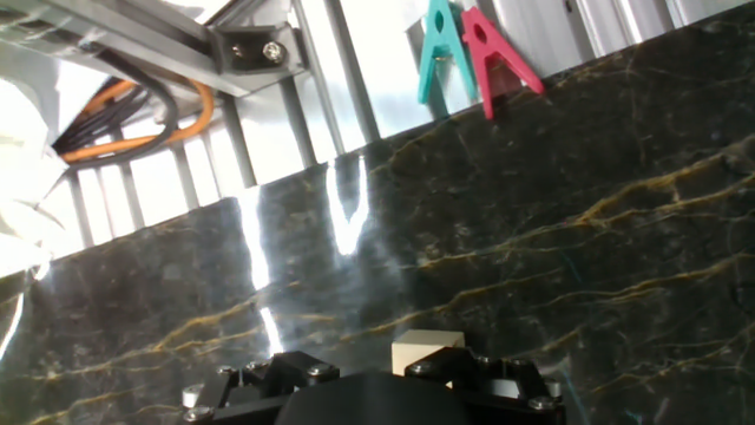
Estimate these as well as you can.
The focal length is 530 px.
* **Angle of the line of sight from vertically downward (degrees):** 15
